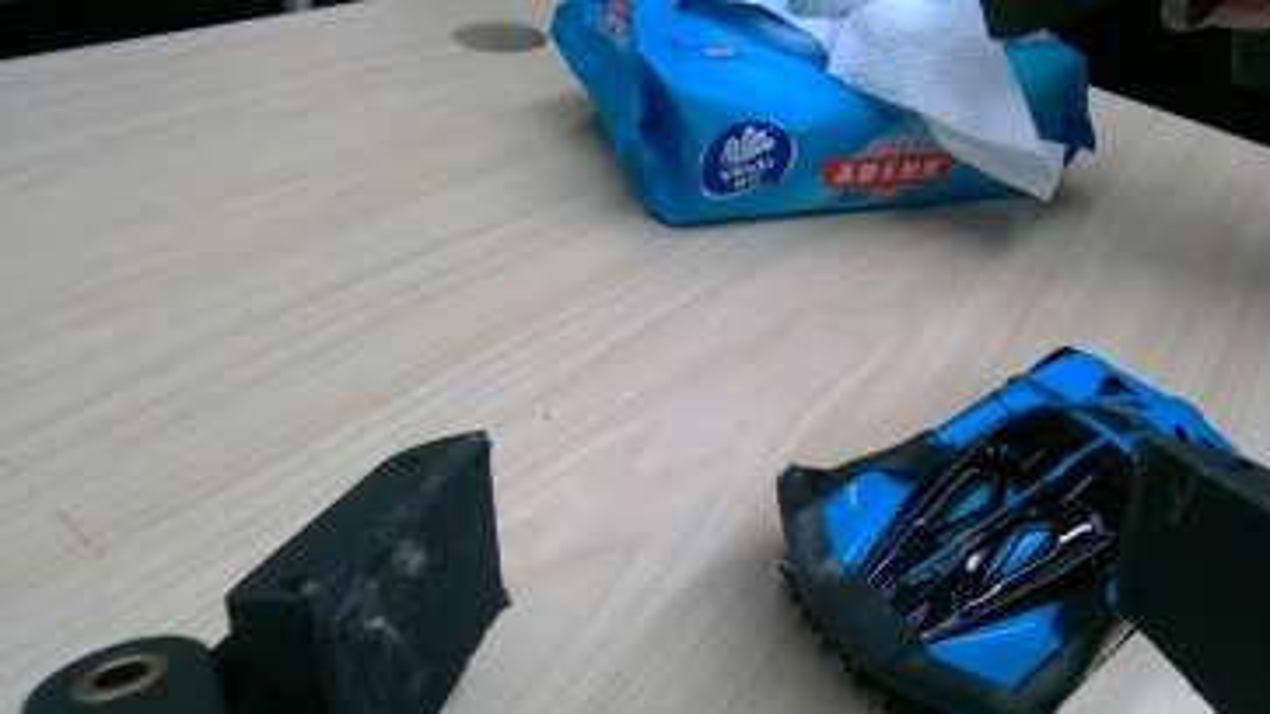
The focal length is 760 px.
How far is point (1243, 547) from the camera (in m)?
0.079
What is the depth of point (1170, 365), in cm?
26.5
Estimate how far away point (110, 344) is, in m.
0.209
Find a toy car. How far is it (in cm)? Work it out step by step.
Pixel: (946, 568)
Endpoints: (911, 440), (1124, 637)
Size in pixels = sqrt((1124 - 911)**2 + (637 - 440)**2) = 290 px
Actual size ~ 6.0 cm
Depth = focal length * actual size / size in pixels = 760 * 6.0 / 290 = 15.7 cm
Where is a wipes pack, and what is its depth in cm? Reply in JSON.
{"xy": [781, 113], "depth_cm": 26.7}
